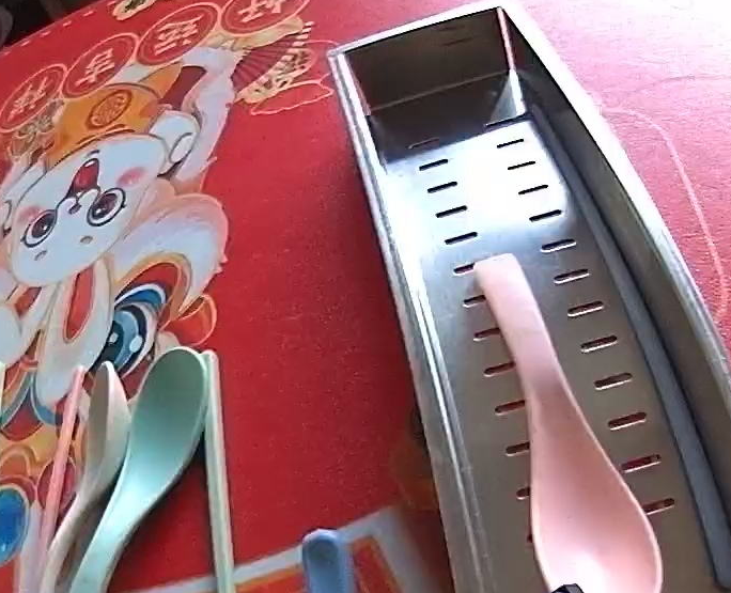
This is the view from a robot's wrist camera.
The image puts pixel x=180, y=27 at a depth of 47.2 cm.
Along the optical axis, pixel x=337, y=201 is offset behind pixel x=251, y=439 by 5.9 cm.
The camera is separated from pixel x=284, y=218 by 31.4 cm.
